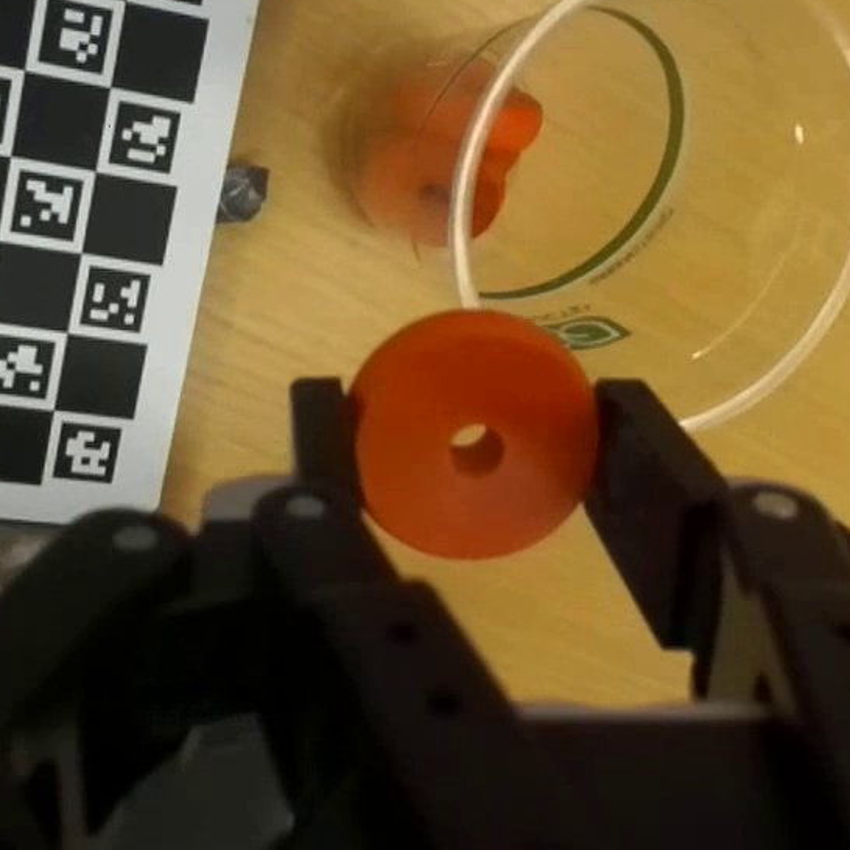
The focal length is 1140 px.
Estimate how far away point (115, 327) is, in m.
0.277
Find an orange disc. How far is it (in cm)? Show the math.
Position in the image: (472, 396)
Edge pixels: (469, 312), (483, 556)
Apparent size = sqrt((483 - 469)**2 + (556 - 312)**2) = 244 px
Physical size ~ 3.4 cm
Distance from the camera = focal length * physical size / apparent size = 1140 * 3.4 / 244 = 15.9 cm
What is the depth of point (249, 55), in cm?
28.9
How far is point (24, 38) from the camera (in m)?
0.256
